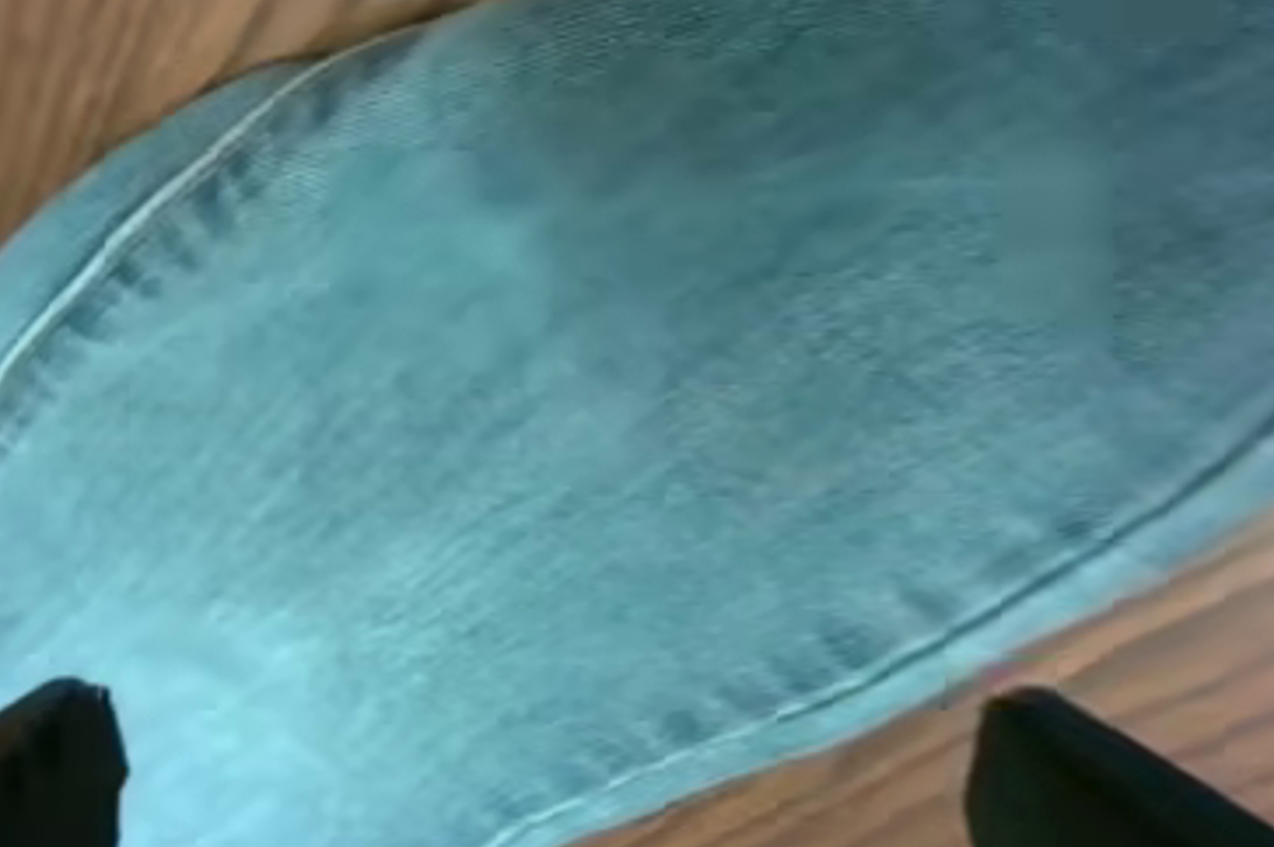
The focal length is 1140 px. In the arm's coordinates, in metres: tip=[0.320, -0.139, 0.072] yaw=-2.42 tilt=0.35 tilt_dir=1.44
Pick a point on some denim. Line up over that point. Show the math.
Denim: pixel (764, 299)
Where the gripper would land: (700, 241)
Offset right in the picture: about 0.010 m
Offset up in the picture: about -0.007 m
Picture right, in the arm's axes = (cos(yaw), sin(yaw)) = (cos(-2.42), sin(-2.42)) = (-0.751, -0.661)
Picture up, in the arm's axes = (-sin(yaw), cos(yaw)) = (0.661, -0.751)
Move = offset right * picture right + offset up * picture up = 0.010 * (-0.751, -0.661) + (-0.007) * (0.661, -0.751) = (-0.012, -0.001) m
Target = tip + move = (0.320, -0.139) + (-0.012, -0.001) = (0.308, -0.140) m
Distance to move = sqrt((-0.012)^2 + (-0.001)^2) = 0.012 m
Lined up before moving (within 0.02 m)? 0.012 < 0.02, so yes
